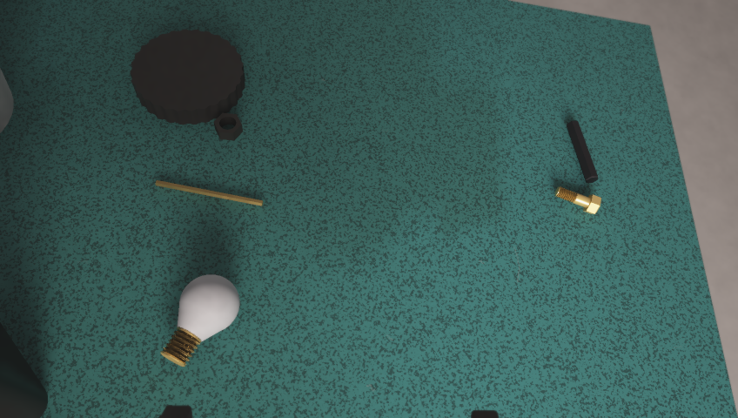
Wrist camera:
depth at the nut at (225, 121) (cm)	28.9
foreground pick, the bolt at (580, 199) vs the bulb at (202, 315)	bulb
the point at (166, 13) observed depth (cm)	32.6
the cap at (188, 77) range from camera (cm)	29.0
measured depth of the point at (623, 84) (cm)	34.5
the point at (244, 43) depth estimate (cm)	32.2
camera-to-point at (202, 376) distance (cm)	22.8
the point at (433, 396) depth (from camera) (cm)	23.5
